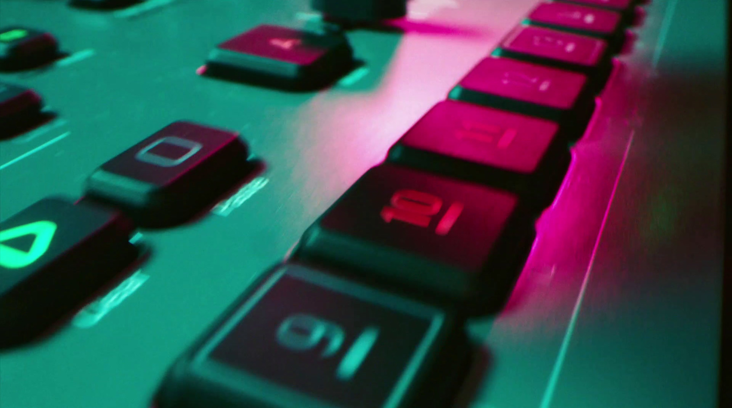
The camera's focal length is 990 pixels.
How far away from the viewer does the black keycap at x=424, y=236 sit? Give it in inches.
2.6 inches
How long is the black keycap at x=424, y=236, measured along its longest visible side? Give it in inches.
0.6 inches
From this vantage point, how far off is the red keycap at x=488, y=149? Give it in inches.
3.1 inches
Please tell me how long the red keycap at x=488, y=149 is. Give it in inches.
0.5 inches
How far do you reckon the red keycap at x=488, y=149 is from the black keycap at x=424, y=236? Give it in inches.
0.5 inches
